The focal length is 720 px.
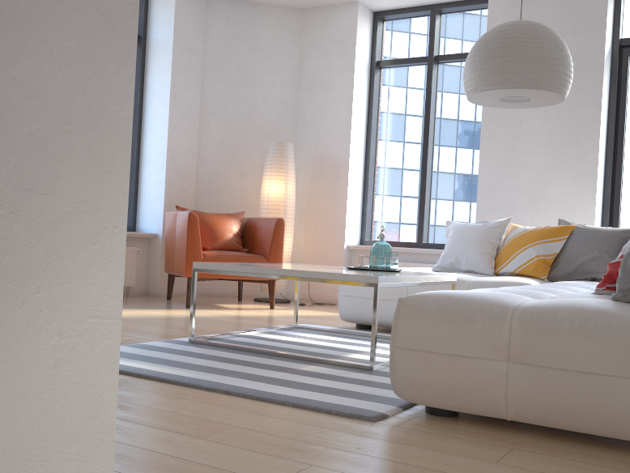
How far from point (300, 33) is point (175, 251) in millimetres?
2810

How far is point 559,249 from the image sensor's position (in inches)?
196

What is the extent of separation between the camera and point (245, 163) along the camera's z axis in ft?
24.0

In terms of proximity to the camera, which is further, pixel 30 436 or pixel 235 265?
pixel 235 265

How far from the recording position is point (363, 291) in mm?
4927

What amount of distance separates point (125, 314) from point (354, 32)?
3.71 metres

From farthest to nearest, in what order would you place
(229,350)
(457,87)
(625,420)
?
(457,87) > (229,350) > (625,420)

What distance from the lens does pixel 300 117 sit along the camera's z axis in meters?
7.41

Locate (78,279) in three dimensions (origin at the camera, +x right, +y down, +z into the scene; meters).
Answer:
(-0.25, 0.05, 0.74)

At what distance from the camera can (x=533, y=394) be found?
2251 millimetres

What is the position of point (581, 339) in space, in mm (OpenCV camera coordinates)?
(809, 313, 2188)

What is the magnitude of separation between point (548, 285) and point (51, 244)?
3305 millimetres

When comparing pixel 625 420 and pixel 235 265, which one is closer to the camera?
pixel 625 420

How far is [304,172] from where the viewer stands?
736 cm

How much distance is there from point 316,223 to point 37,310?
21.6 feet

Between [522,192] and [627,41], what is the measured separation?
5.16ft

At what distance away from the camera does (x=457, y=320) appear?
238cm

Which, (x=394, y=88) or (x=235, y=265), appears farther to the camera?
(x=394, y=88)

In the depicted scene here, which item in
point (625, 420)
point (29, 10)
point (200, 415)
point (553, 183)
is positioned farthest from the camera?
point (553, 183)

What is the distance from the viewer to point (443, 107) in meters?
7.14

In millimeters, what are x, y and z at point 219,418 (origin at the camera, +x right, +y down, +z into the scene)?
(-307, 581, 2278)

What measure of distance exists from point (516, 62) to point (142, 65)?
4199 mm

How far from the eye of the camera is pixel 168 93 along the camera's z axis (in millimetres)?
6802
